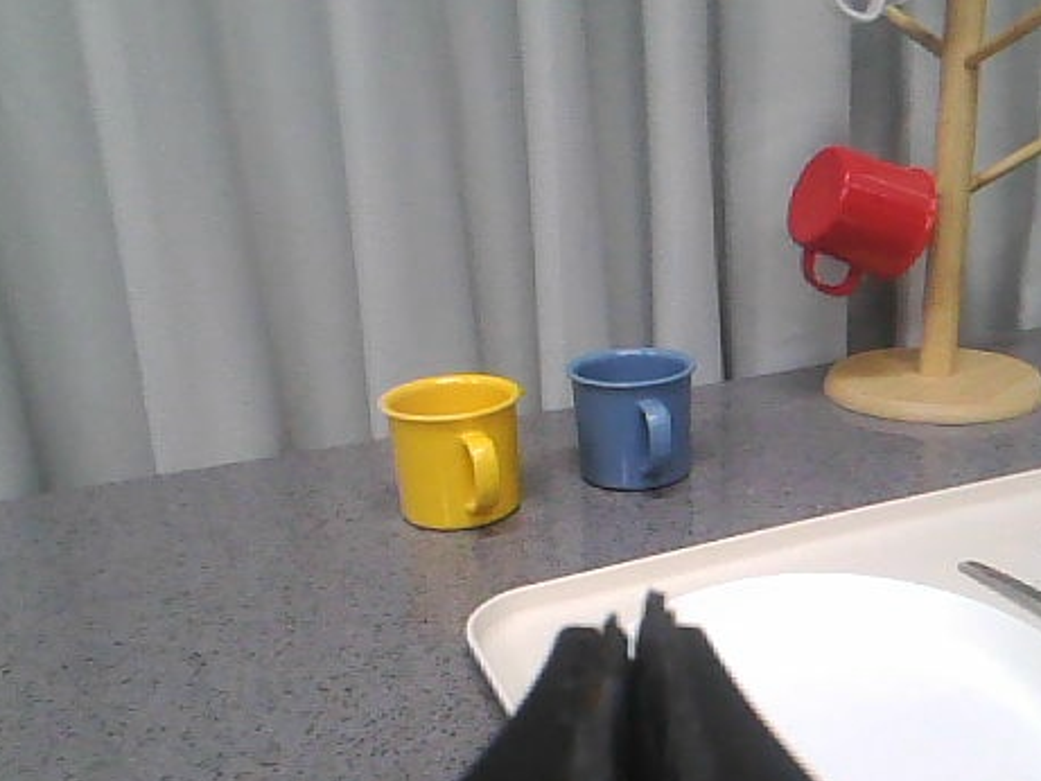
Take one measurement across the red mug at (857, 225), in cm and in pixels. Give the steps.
Real size ≈ 9.3 cm
Endpoints: (791, 207), (927, 245)
Apparent size = √((927 − 791)² + (245 − 207)²) = 141 px
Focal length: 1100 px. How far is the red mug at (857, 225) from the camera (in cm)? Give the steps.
Depth = focal length × real size ÷ apparent size = 1100 × 9.3 ÷ 141 = 72.6 cm
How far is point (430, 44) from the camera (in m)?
0.706
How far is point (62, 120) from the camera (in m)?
0.646
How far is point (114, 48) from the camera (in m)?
0.625
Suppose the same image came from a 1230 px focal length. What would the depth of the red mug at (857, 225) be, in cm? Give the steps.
Depth = focal length × real size ÷ apparent size = 1230 × 9.3 ÷ 141 = 81.1 cm
